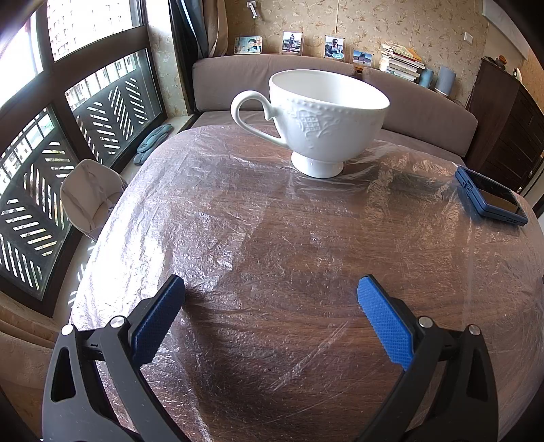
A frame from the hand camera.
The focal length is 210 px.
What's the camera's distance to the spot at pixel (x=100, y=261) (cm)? Approximately 11.6 cm.
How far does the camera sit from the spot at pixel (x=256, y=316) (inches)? Approximately 4.0 in.
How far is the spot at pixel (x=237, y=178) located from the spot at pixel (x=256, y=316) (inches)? Approximately 4.1 in.
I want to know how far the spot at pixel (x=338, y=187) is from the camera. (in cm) Approximately 15.4 cm.
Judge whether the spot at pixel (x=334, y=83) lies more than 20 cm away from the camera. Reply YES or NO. NO.
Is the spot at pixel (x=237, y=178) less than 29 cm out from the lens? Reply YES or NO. YES.
